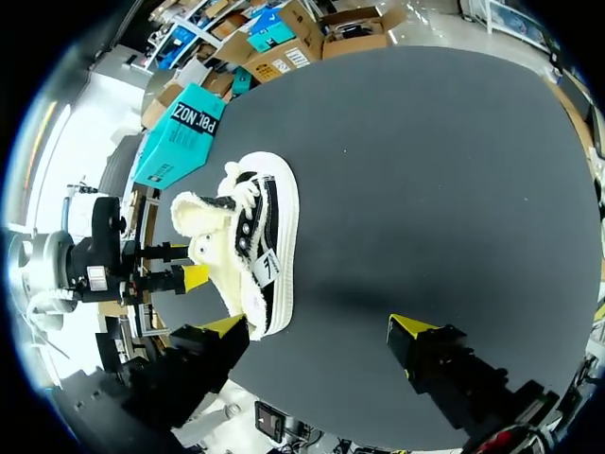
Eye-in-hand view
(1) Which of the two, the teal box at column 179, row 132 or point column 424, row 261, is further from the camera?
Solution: the teal box at column 179, row 132
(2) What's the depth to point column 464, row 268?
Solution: approx. 6.5in
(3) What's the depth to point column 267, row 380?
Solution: approx. 10.2in
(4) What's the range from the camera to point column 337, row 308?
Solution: approx. 8.9in
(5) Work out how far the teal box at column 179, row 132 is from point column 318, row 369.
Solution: approx. 21.6in
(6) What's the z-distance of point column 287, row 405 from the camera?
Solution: approx. 9.3in
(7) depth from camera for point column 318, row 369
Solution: approx. 8.9in
